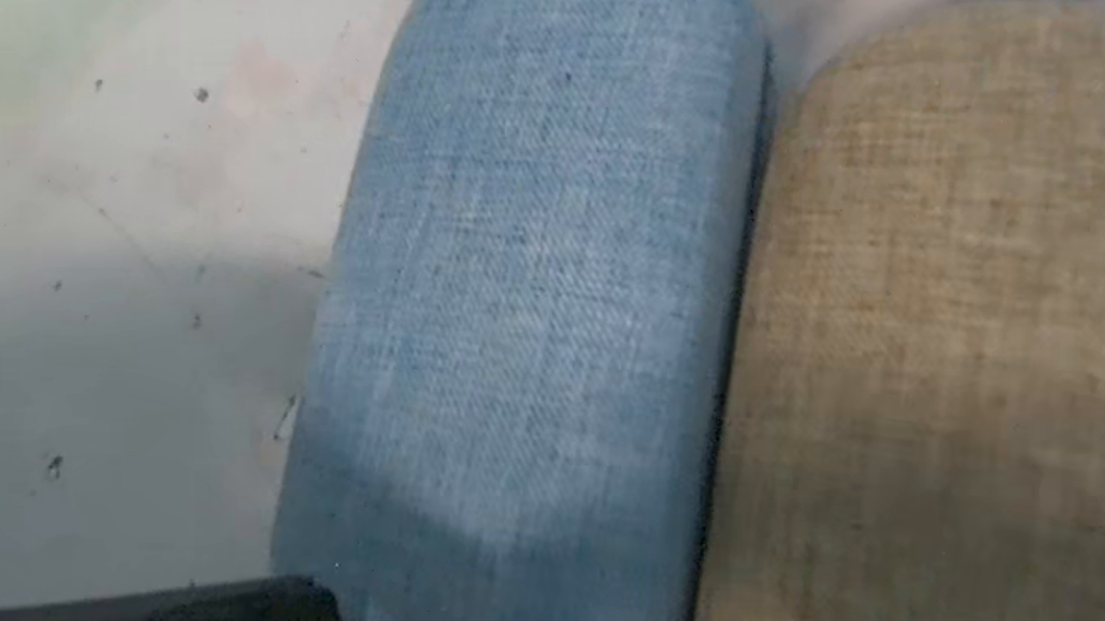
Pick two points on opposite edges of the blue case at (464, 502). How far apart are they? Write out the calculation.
Physical size ≈ 5.9 cm
Opposite edges: (283, 474), (698, 540)
Size in pixels = sqrt((698 - 283)^2 + (540 - 474)^2) = 420 px
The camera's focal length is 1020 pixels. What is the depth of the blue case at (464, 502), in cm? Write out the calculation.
Distance from the camera = focal length * physical size / size in pixels = 1020 * 5.9 / 420 = 14.3 cm
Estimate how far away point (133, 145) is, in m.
0.230
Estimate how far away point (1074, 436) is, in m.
0.113
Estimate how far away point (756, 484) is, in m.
0.126
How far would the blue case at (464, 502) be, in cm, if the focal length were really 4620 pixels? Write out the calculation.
Distance from the camera = focal length * physical size / size in pixels = 4620 * 5.9 / 420 = 64.9 cm
